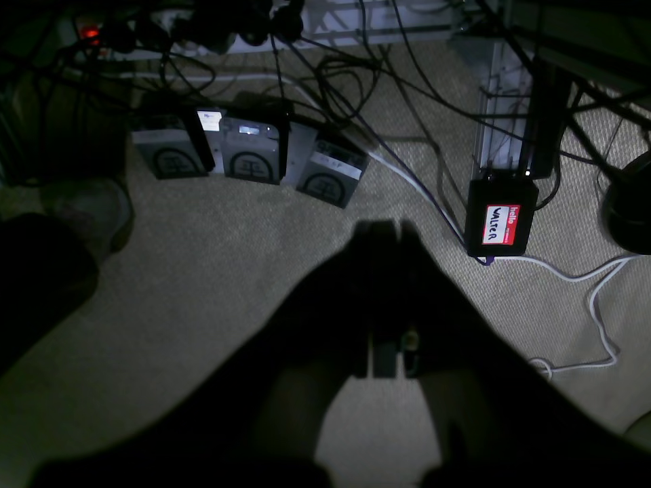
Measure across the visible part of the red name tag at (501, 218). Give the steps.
Physical size ~ 6.7 cm
Endpoints: (498, 244), (503, 204)
Size in pixels = sqrt((503 - 498)**2 + (244 - 204)**2) = 40 px
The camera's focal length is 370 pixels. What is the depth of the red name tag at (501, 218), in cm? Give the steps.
Depth = focal length * physical size / size in pixels = 370 * 6.7 / 40 = 62.0 cm
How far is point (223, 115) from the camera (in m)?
0.56
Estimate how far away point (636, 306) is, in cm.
80.7
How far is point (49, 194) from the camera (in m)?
0.62
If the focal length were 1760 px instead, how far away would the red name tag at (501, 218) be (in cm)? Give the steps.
Depth = focal length * physical size / size in pixels = 1760 * 6.7 / 40 = 294.8 cm
